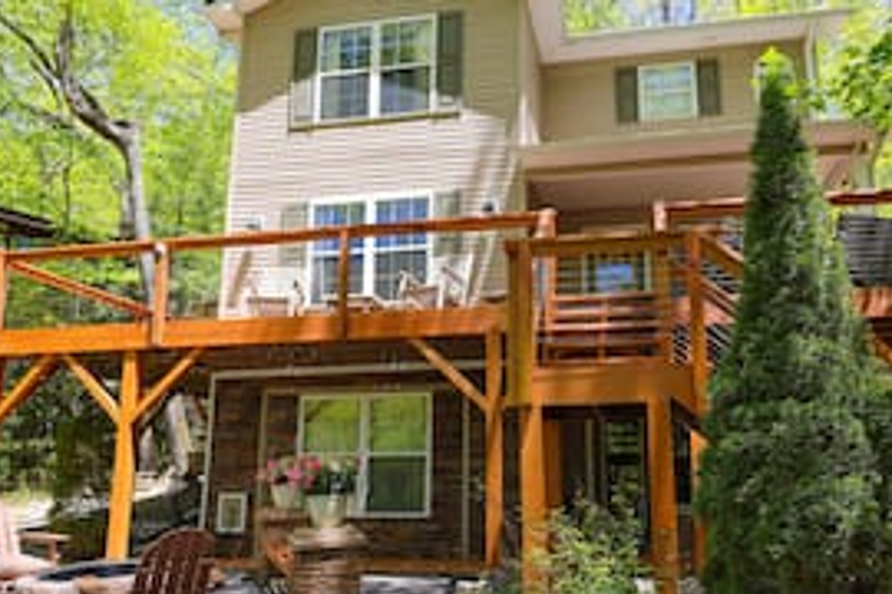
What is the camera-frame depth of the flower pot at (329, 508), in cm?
654.7
